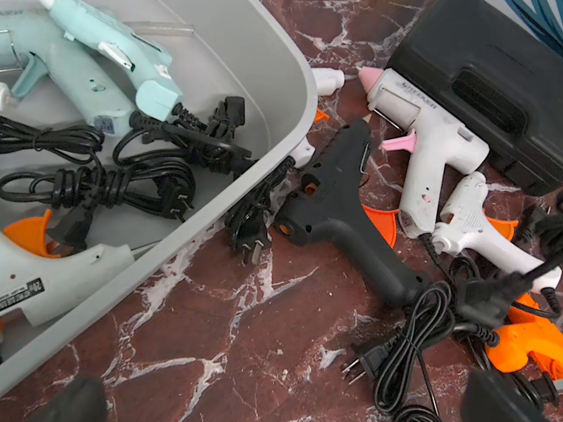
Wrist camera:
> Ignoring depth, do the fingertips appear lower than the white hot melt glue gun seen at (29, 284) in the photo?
yes
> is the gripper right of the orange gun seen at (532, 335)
no
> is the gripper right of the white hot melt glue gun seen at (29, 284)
yes
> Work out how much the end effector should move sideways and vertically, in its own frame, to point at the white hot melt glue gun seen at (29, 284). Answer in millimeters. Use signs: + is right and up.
(-163, -88)
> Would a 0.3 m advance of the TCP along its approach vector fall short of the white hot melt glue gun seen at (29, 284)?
no
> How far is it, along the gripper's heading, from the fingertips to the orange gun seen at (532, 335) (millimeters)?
165
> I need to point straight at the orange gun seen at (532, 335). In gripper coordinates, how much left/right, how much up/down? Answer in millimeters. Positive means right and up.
(203, -172)
